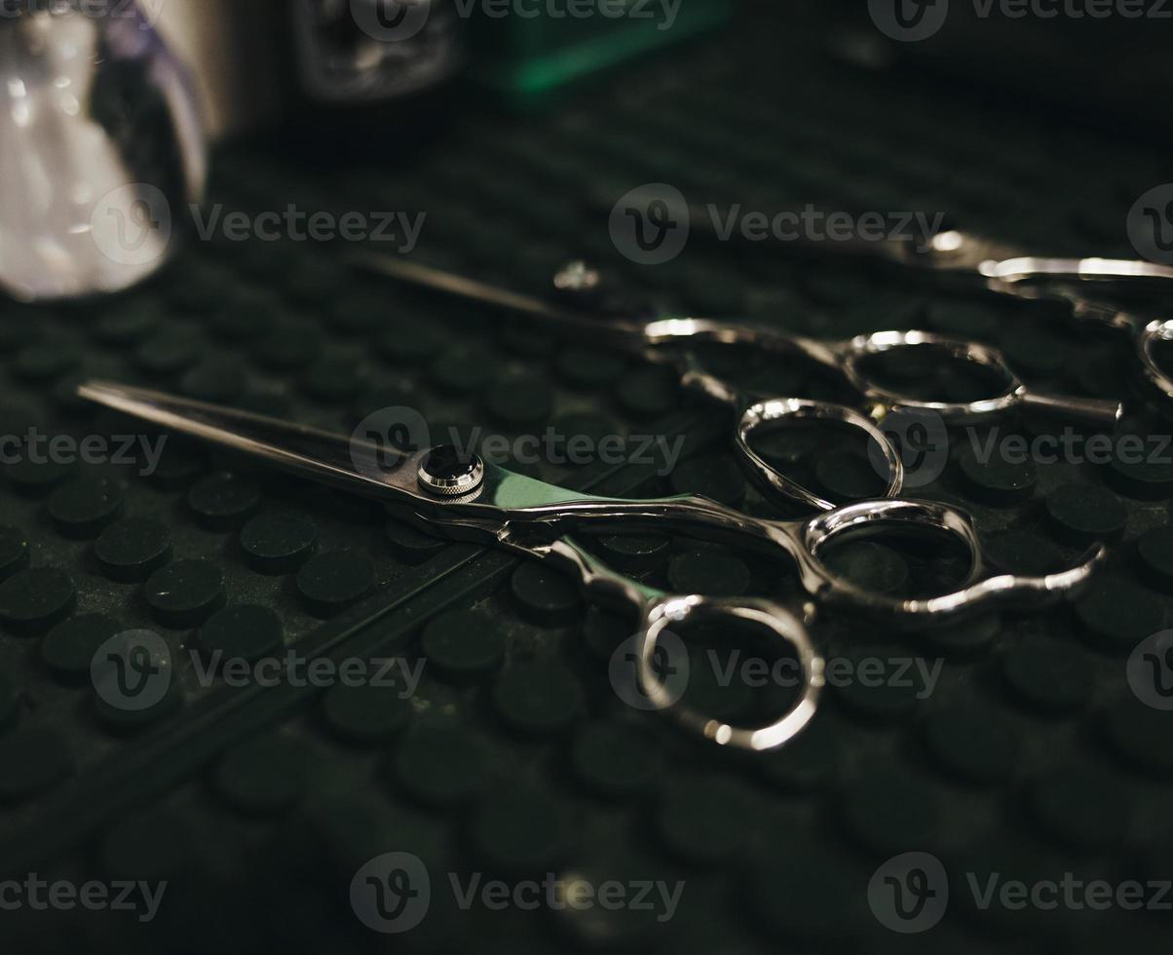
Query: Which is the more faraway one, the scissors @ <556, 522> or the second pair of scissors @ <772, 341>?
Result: second pair of scissors
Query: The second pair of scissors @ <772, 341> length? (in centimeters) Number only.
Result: 14.6
